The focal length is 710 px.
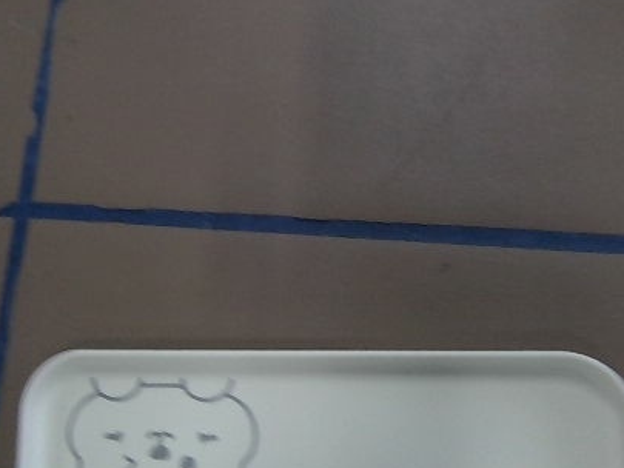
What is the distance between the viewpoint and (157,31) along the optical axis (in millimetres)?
427

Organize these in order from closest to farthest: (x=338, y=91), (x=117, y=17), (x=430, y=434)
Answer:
(x=430, y=434)
(x=338, y=91)
(x=117, y=17)

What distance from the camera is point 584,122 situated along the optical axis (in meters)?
0.38

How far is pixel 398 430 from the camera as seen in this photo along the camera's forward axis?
35.6cm

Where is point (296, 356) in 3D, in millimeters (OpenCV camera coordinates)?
(-8, 64, 368)

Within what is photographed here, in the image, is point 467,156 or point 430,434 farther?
point 467,156

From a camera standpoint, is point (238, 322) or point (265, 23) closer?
point (238, 322)

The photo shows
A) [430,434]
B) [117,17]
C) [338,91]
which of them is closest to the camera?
[430,434]

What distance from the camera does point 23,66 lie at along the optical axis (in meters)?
0.43

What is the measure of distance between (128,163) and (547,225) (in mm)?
233

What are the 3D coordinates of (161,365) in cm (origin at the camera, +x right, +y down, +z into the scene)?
(-8.1, 7.1, 37.6)

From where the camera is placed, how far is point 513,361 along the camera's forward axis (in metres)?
0.35

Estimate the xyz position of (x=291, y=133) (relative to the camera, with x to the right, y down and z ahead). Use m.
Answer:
(-0.011, -0.057, 0.402)

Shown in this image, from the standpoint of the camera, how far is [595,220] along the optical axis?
0.37 metres

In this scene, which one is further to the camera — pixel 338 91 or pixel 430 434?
pixel 338 91

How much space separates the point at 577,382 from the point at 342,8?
240 mm

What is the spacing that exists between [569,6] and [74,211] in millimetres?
298

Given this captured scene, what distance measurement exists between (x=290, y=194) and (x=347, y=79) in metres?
0.07

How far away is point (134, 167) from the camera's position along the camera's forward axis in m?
0.41

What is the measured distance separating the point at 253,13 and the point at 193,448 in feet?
0.82

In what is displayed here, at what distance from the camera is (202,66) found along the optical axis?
0.42 m

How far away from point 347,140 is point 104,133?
0.14 meters

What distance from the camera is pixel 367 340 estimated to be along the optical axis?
0.37 meters
